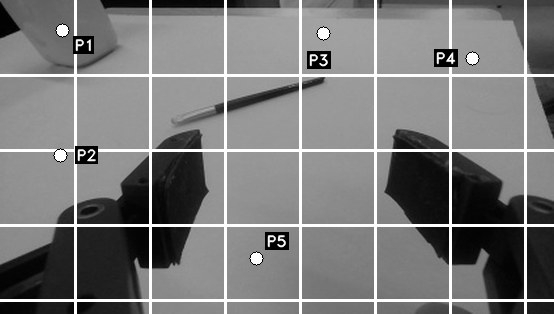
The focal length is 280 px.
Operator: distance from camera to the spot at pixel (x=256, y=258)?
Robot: About 15.4 centimetres
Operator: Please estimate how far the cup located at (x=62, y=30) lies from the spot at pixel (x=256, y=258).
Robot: About 37.5 centimetres
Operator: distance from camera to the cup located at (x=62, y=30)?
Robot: About 34.1 centimetres
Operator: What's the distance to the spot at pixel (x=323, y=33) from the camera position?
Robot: About 35.7 centimetres
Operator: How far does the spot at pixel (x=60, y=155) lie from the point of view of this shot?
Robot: About 24.7 centimetres
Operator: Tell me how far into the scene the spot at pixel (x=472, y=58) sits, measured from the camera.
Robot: About 26.5 centimetres
